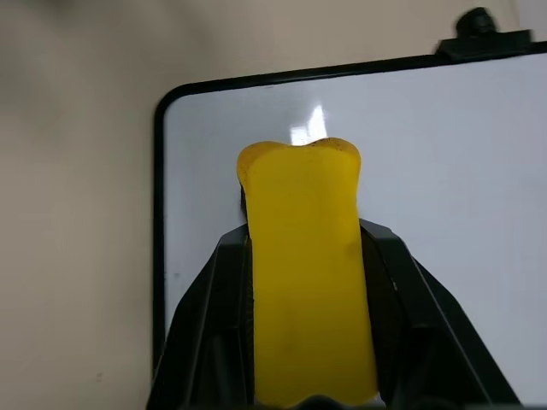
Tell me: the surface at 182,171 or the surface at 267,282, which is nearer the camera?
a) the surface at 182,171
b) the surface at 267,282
b)
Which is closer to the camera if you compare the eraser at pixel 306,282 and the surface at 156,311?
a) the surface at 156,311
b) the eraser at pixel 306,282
b)
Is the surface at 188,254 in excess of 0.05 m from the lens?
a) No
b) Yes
b)
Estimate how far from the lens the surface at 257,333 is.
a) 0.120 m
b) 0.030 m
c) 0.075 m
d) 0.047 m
c)
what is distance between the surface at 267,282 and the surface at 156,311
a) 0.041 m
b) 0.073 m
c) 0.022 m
a)
